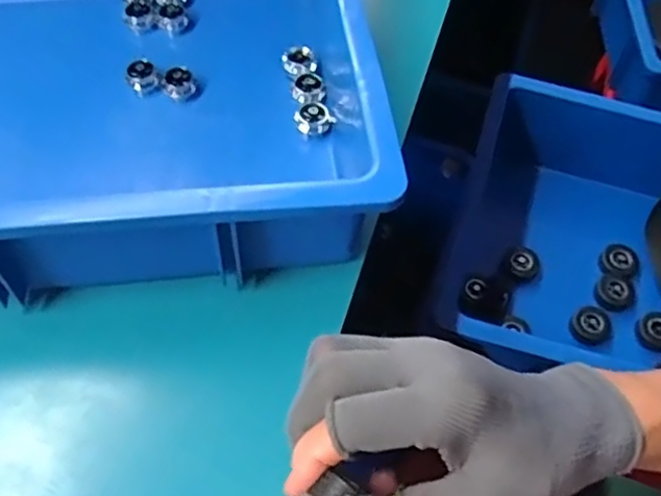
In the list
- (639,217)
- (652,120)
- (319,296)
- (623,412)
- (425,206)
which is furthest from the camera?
(425,206)

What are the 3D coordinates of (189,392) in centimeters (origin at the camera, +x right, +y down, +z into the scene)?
(-9.1, 9.3, 43.4)

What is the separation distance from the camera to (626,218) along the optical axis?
785mm

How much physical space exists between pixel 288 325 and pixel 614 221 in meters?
0.512

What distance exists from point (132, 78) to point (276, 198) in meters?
0.208

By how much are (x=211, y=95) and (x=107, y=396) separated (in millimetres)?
226

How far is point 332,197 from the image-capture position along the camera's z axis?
347 millimetres

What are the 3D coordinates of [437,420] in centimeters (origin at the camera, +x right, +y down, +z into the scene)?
(4.5, 7.2, 28.2)

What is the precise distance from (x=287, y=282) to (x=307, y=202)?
0.311 ft

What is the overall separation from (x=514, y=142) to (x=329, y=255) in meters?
0.420

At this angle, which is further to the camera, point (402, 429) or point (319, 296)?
point (319, 296)

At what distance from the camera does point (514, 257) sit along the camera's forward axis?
2.331 feet

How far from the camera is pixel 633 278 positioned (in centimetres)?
70.7

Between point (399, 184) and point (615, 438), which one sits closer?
point (615, 438)

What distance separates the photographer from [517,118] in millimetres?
744

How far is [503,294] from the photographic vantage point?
687 mm

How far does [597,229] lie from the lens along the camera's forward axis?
791 mm

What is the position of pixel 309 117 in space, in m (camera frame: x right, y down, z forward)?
(-0.015, -0.091, 0.476)

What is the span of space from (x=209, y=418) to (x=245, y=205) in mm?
163

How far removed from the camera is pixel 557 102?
2.323 ft

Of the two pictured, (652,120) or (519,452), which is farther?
(652,120)

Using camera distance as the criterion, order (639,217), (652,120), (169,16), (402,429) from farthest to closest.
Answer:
(639,217) → (652,120) → (169,16) → (402,429)

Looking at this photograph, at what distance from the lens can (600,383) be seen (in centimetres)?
33.5
